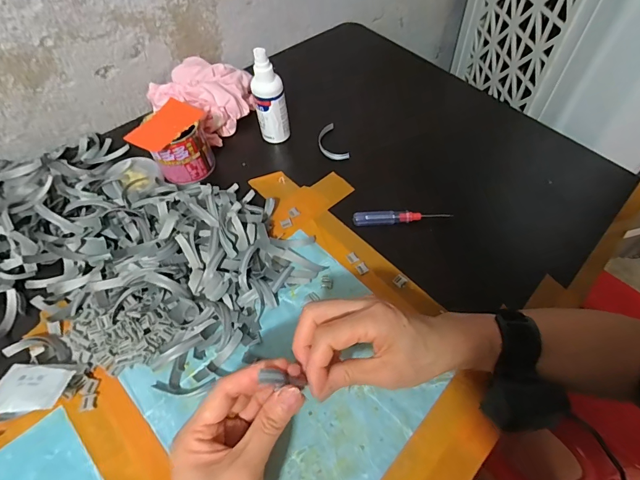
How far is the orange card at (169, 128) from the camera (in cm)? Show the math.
Edge pixels: (136, 146), (191, 104)
True size across the line of sight ≈ 8.1 cm
Apparent size = √((191 - 136)² + (146 - 104)²) = 69 px
Focal length ≈ 370 px
Distance = focal length · true size / apparent size = 370 · 8.1 / 69 = 43.4 cm
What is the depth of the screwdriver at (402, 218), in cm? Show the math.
Edge pixels: (352, 219), (452, 215)
True size across the line of sight ≈ 12.3 cm
Apparent size = √((452 - 352)² + (219 - 215)²) = 100 px
Distance = focal length · true size / apparent size = 370 · 12.3 / 100 = 45.5 cm
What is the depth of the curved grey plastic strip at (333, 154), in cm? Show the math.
Edge pixels: (326, 125), (345, 160)
True size across the line of sight ≈ 5.7 cm
Apparent size = √((345 - 326)² + (160 - 125)²) = 40 px
Distance = focal length · true size / apparent size = 370 · 5.7 / 40 = 52.7 cm
